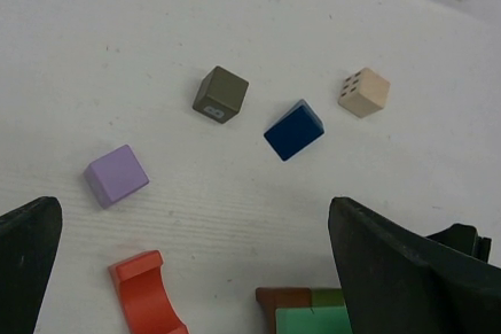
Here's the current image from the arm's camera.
Q1. For horizontal centring in the photo, must the purple cube at (114,175) travel left or right?
A1. right

Q2. For moving the red-orange arch block at (157,329) to the beige cube at (363,94), state the direction in the image: up or down.
A2. up

Q3. To get to the beige cube at (363,94), must the red-orange arch block at (157,329) move right or left in the picture?
A3. right

Q4. Is the end effector positioned to the right of the blue block at (300,127)? (yes/no)
A4. no

Q5. When the red-orange arch block at (157,329) is moved to the blue block at (300,127), is the motion up or down in the image?
A5. up

